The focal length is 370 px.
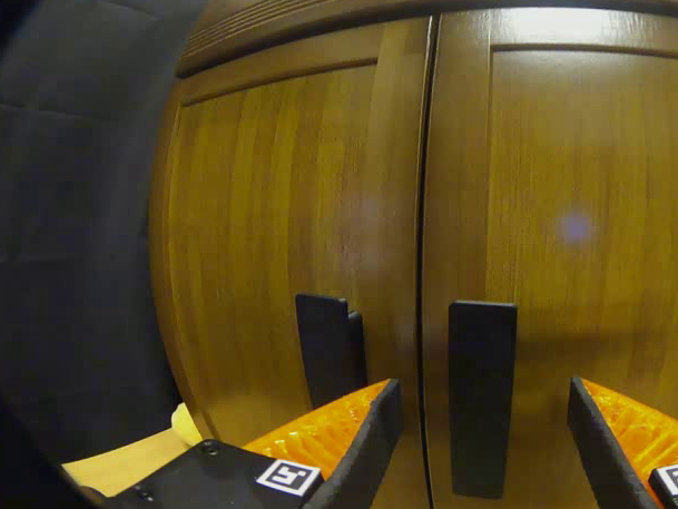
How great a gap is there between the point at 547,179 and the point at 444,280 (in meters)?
0.080

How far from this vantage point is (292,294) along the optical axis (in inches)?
9.32

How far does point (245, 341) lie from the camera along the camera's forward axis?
0.268m

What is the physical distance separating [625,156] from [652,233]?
0.154ft

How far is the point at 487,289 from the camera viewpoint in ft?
0.559

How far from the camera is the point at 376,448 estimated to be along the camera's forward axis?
118 millimetres

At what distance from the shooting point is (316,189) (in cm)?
22.0

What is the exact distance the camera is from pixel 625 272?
131 mm

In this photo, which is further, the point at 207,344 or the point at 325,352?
the point at 207,344

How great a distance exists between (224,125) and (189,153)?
0.161 feet

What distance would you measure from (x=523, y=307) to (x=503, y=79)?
139 mm

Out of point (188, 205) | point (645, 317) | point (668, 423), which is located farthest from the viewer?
point (188, 205)

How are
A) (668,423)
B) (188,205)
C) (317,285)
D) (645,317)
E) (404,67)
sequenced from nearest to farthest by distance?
1. (668,423)
2. (645,317)
3. (404,67)
4. (317,285)
5. (188,205)

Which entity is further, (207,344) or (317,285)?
(207,344)

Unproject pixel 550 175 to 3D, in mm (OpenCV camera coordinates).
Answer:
(100, -44, 146)

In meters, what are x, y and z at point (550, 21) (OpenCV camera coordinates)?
(0.100, -0.149, 0.132)

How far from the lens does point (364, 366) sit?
0.205 m

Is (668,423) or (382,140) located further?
(382,140)

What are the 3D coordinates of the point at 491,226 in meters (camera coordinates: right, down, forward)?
(0.076, -0.016, 0.166)

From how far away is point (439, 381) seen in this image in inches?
7.48

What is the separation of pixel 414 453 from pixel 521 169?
219 millimetres

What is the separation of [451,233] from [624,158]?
3.94 inches

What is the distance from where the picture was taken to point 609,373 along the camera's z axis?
13.9 centimetres
